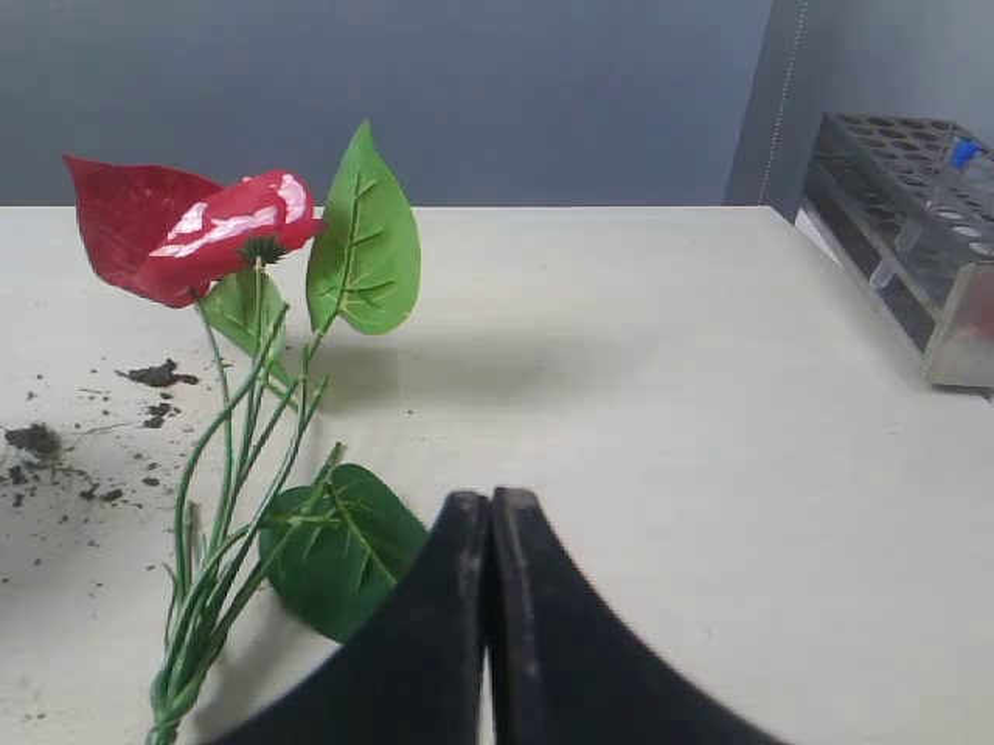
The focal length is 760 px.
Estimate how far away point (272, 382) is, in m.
0.441
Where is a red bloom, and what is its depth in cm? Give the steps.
Position in the image: (163, 232)
Endpoints: (186, 304), (195, 175)
Size in pixels = sqrt((195 - 186)**2 + (304 - 175)**2) = 129 px
Actual size ~ 7.0 cm
Depth = focal length * actual size / size in pixels = 760 * 7.0 / 129 = 41.2 cm
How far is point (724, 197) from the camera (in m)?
1.055
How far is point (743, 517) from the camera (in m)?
0.381
